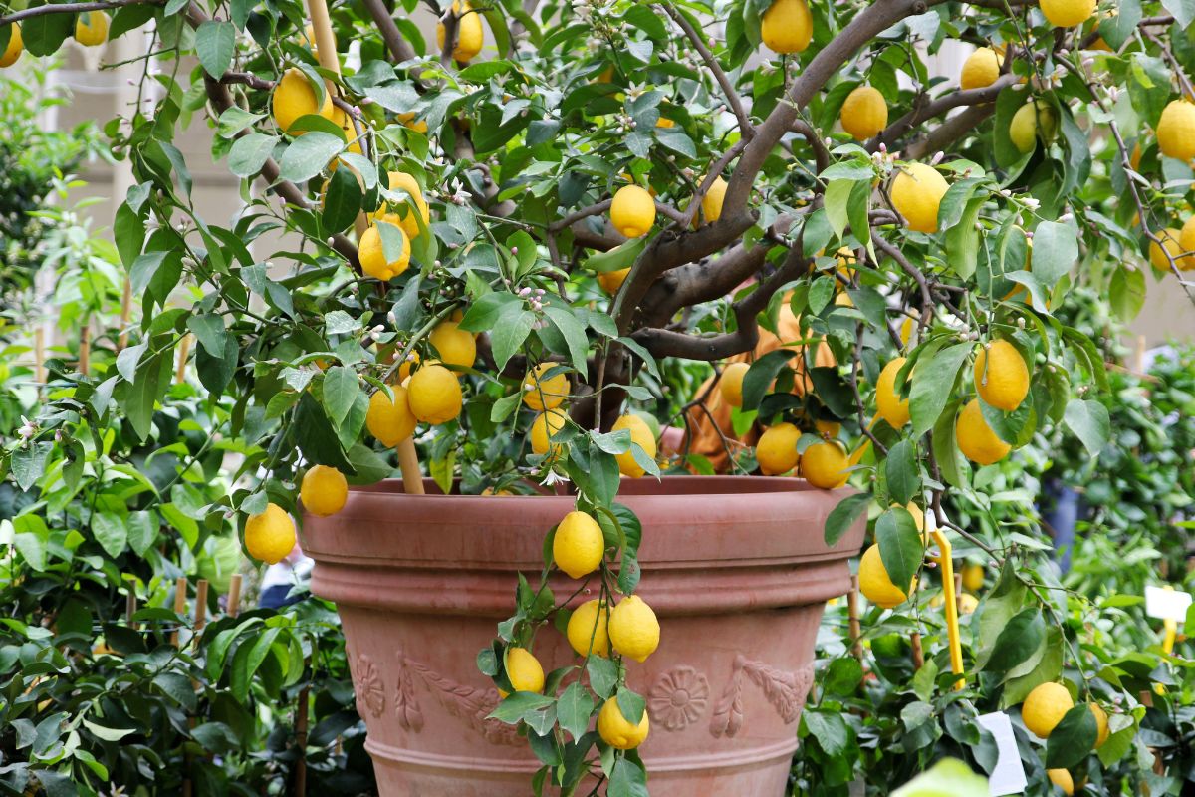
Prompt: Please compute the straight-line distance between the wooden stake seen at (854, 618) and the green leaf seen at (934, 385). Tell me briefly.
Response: Around 0.91 m.

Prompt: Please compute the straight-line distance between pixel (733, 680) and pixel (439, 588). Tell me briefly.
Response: Just about 0.36 m.

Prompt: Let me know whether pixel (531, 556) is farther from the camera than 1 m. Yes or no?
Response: yes

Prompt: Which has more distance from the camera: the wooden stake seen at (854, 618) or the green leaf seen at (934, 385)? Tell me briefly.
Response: Probably the wooden stake.

